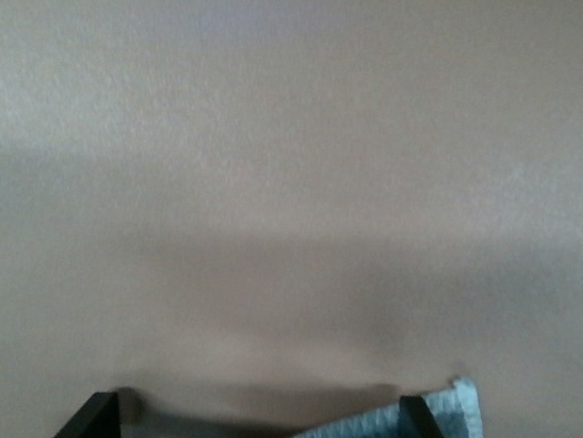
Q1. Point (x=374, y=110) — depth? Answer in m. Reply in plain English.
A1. Relative to the camera, point (x=374, y=110) sits at a depth of 0.145 meters.

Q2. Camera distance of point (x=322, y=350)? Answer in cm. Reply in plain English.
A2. The distance between the lens and point (x=322, y=350) is 14.8 centimeters.

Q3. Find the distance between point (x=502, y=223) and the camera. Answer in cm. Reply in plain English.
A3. From the viewpoint of this photo, point (x=502, y=223) is 14.7 centimeters away.

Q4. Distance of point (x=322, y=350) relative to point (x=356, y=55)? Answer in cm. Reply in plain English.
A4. The estimated distance from point (x=322, y=350) to point (x=356, y=55) is 9.1 centimeters.

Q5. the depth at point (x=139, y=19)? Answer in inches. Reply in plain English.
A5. The estimated depth of point (x=139, y=19) from the camera is 5.6 inches.

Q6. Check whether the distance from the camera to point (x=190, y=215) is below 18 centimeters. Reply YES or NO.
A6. YES

